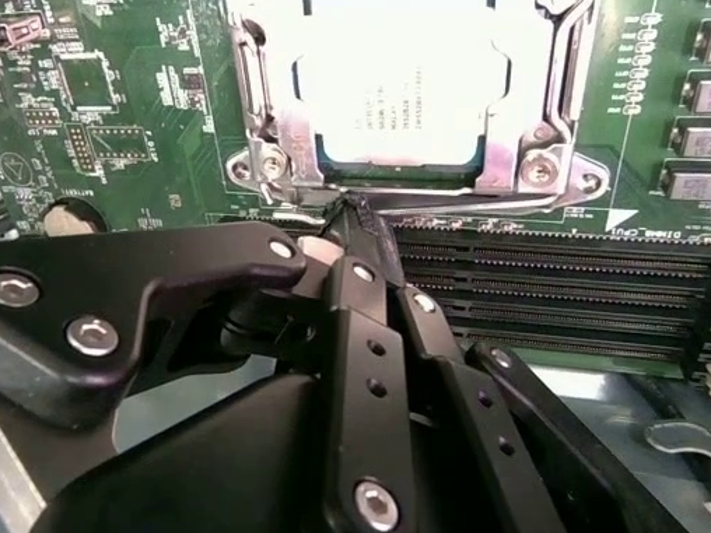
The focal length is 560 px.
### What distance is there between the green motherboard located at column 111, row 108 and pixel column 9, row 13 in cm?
Estimated: 3.7 centimetres.

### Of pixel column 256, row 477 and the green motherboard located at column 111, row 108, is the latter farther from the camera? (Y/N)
Y

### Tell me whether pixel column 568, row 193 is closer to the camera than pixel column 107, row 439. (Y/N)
N

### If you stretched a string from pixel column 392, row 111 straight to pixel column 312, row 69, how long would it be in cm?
Estimated: 2.2 centimetres.

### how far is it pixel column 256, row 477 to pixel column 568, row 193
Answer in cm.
It comes to 11.2 centimetres.

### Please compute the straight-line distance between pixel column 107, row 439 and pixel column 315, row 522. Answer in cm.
That's roughly 2.9 centimetres.

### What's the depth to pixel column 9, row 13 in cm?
It's roughly 15.1 centimetres from the lens.

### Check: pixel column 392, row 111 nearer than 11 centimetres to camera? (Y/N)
N

